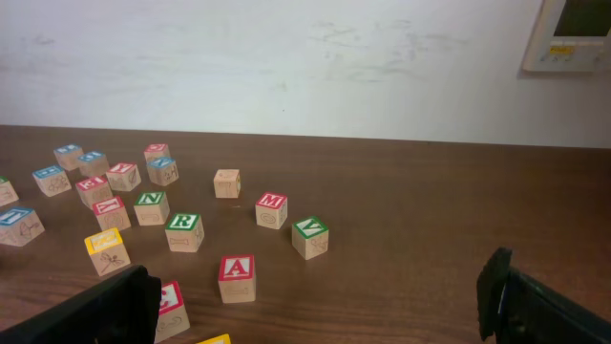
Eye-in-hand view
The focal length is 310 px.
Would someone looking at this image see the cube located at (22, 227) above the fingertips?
yes
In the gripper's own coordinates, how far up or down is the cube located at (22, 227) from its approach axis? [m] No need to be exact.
down by 0.13 m
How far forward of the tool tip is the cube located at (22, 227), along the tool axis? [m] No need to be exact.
0.21 m
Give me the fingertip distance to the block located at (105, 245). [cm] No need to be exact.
29 cm
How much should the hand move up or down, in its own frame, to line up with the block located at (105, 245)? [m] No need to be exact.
down by 0.12 m
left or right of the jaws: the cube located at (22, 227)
left
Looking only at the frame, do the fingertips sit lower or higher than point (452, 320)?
higher
